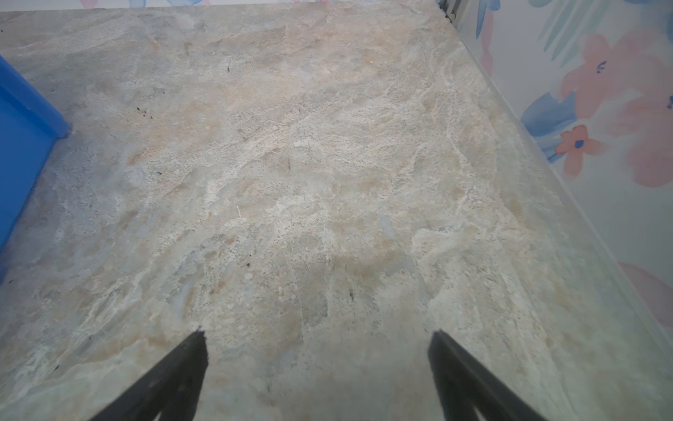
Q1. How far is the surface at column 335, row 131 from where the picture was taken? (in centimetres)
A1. 24 cm

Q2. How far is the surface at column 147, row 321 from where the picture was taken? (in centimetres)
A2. 16 cm

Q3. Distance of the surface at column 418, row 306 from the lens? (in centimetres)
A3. 17 cm

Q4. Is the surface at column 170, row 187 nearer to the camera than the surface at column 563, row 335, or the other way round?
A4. the surface at column 563, row 335

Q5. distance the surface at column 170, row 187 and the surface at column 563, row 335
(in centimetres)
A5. 32 cm

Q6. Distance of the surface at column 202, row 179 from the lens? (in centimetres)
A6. 21 cm

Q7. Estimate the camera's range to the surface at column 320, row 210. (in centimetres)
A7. 20 cm

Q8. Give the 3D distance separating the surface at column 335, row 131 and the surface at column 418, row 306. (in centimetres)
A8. 17 cm

